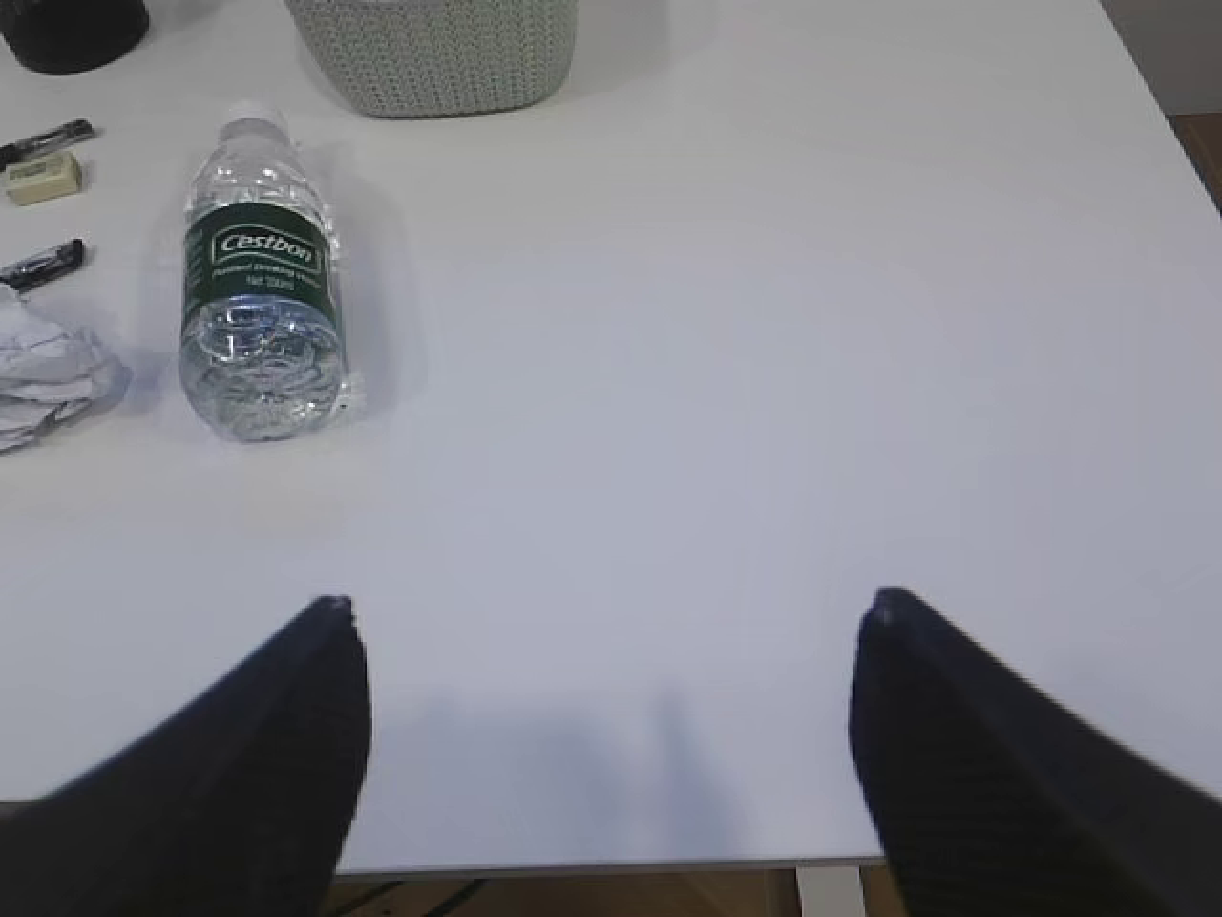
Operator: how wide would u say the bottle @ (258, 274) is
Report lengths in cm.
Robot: 6.3 cm
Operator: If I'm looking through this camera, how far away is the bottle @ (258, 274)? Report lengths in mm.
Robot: 368 mm
